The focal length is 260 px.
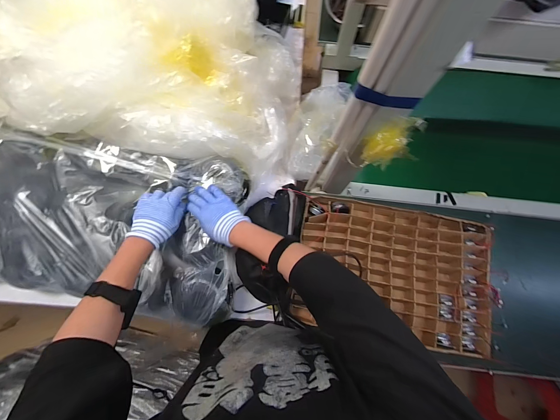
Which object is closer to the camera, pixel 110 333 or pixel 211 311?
pixel 110 333

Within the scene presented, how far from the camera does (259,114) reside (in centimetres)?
64.2

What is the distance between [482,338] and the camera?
58.1cm

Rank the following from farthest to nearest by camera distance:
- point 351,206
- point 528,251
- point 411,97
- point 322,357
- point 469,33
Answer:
point 528,251
point 351,206
point 322,357
point 411,97
point 469,33

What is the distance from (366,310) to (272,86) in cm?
59.3

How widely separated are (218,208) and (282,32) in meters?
0.63

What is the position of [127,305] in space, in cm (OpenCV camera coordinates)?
(-27.6, 17.3, 47.6)

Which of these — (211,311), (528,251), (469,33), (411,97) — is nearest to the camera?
(469,33)

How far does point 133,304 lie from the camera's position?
1.591 feet

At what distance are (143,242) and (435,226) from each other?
0.68 meters

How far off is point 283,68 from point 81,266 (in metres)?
0.67

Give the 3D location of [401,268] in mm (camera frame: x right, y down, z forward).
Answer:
(311, 150, 671)

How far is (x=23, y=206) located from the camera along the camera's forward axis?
1.826ft

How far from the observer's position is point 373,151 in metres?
0.39

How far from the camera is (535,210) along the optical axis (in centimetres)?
89.0

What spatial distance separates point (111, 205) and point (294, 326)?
0.48 metres

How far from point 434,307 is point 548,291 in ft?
1.80

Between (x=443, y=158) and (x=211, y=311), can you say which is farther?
(x=443, y=158)

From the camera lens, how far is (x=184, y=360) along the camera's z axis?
1.00 m

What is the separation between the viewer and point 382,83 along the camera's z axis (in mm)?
300

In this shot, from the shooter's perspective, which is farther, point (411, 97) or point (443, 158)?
point (443, 158)

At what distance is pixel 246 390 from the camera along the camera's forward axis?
30.2cm

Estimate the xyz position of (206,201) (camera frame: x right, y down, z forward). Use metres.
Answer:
(-0.153, -0.017, 0.549)
